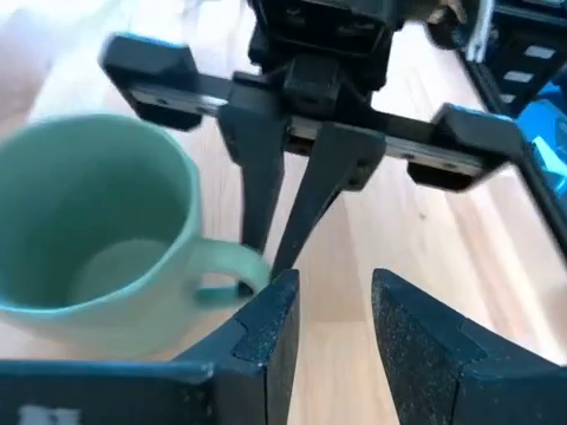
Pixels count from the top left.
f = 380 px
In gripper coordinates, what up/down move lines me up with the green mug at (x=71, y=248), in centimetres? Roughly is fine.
2 centimetres down
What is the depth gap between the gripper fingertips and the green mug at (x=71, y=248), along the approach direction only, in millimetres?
73 millimetres
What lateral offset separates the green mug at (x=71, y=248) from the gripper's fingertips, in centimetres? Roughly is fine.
12 centimetres left
